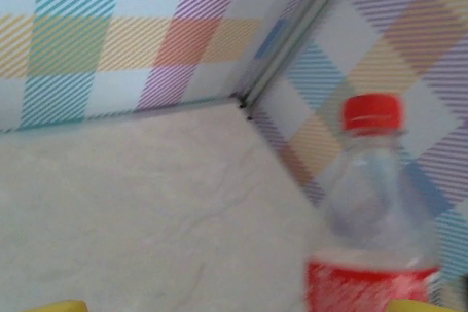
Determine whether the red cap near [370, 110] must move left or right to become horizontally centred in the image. left
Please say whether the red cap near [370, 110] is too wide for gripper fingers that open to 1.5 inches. no
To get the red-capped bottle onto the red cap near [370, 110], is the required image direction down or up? up
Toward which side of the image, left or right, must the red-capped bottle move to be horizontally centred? left
